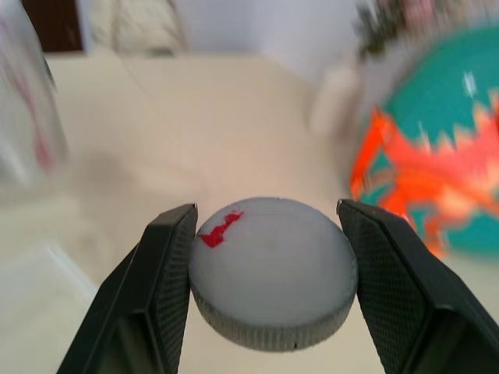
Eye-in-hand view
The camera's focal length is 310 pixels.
the lid at pixel [272, 269] - width: 45 mm
